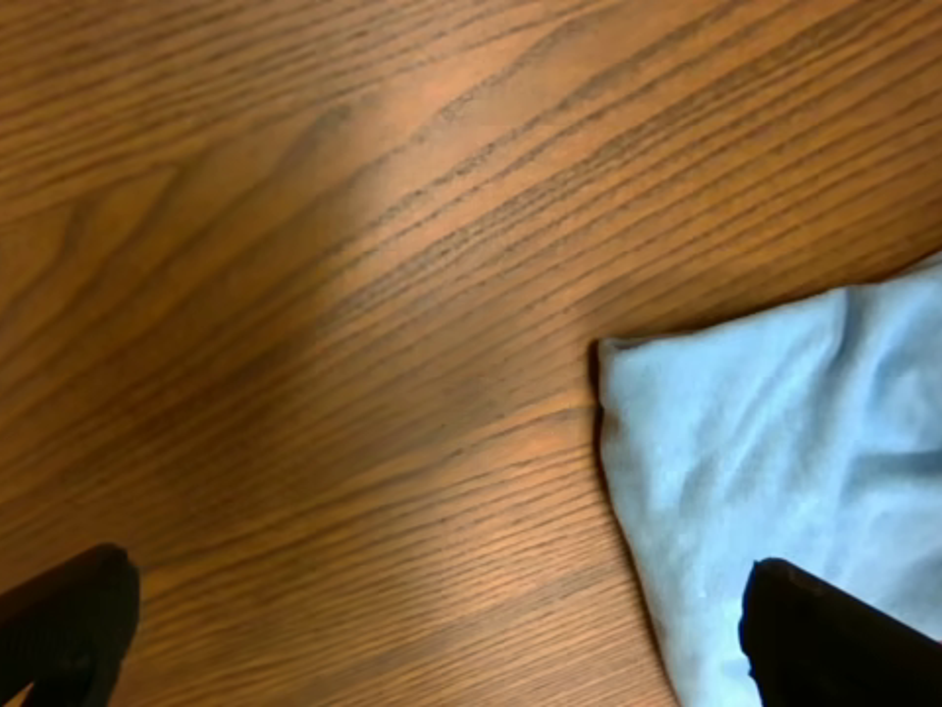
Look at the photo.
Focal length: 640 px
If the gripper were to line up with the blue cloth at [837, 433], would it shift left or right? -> Going by the photo, right.
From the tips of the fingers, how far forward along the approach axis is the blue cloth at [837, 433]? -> The blue cloth at [837, 433]: 5.4 inches.
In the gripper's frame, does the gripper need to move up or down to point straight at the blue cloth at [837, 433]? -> The gripper should go down.
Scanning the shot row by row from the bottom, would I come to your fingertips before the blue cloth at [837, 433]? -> Yes.
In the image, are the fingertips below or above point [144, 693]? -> In the image, the fingertips are above point [144, 693].
